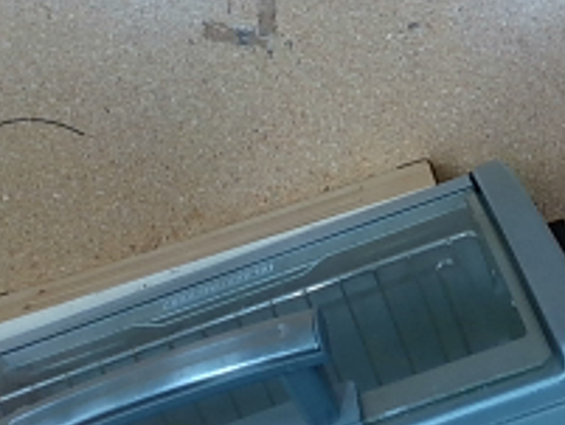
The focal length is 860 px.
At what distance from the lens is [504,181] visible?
42.6 cm

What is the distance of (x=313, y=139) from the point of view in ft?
1.765

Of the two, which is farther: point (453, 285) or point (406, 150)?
point (406, 150)

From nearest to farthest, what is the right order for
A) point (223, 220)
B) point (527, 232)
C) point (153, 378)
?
point (153, 378), point (527, 232), point (223, 220)

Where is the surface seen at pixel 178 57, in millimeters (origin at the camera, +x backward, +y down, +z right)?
(-532, -95, -64)

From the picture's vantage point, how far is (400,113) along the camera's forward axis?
1.733 ft

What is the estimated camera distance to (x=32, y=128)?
1.810 feet

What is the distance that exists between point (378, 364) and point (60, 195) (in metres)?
0.243

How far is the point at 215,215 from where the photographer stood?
0.557 meters

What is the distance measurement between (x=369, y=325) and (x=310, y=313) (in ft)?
0.420

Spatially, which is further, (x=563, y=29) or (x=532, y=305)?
(x=563, y=29)

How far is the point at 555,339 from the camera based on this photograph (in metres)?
0.313

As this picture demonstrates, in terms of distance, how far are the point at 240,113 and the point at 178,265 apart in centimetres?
10.4

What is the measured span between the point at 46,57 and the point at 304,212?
0.184m

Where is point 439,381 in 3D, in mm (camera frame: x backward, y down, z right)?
(-323, 64, 59)

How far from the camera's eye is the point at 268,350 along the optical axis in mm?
302

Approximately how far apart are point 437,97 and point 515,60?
5.3 cm

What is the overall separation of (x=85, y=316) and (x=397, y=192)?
0.189 meters

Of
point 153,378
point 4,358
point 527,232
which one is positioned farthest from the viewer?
point 4,358

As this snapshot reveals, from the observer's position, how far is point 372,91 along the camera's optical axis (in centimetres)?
52.6

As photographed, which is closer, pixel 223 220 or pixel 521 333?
pixel 521 333

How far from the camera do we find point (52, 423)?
31.7 cm

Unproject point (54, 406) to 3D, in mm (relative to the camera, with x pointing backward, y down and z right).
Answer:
(-322, 69, -81)
